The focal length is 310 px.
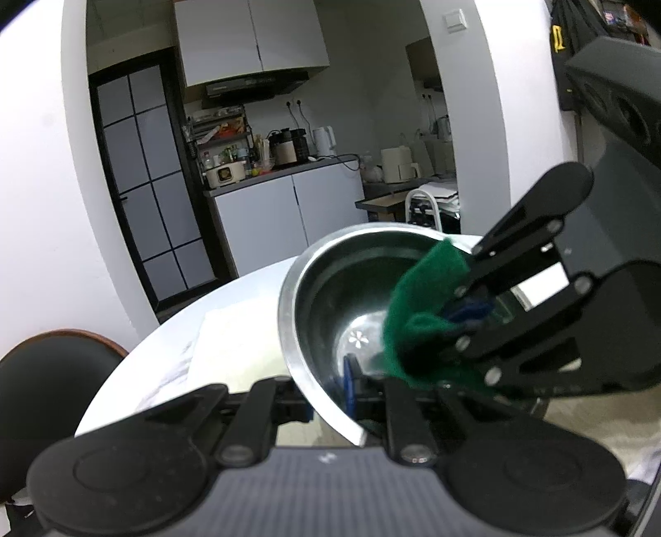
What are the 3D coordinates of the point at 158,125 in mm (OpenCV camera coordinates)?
(-1221, -1205, 1729)

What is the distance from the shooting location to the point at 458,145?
39.50 inches

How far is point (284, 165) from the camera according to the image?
6.540ft

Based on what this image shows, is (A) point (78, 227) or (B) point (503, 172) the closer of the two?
(A) point (78, 227)

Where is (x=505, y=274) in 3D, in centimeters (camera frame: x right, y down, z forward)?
(8.4, -0.8, 12.6)

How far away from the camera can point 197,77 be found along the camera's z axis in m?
1.388

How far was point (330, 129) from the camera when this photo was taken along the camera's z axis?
1960 mm

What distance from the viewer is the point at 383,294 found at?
0.639 ft

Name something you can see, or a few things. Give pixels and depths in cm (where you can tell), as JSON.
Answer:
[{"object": "shiny steel bowl", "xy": [326, 289], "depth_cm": 17.0}, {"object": "kitchen counter", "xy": [289, 172], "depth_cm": 175.7}, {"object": "dark glass door", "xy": [141, 186]}, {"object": "white round table", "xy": [160, 345], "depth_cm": 30.5}, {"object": "black chair", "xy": [46, 388]}]

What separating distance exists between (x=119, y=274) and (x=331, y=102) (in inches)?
90.45

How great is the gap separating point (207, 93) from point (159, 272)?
4.446ft

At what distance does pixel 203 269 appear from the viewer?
2266 mm

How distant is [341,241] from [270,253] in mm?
1767

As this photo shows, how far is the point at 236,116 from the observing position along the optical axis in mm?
1858

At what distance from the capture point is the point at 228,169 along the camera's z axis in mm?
1616

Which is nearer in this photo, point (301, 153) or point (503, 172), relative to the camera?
point (503, 172)

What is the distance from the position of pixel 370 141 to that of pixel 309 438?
2.684 meters

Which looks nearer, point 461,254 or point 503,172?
point 461,254
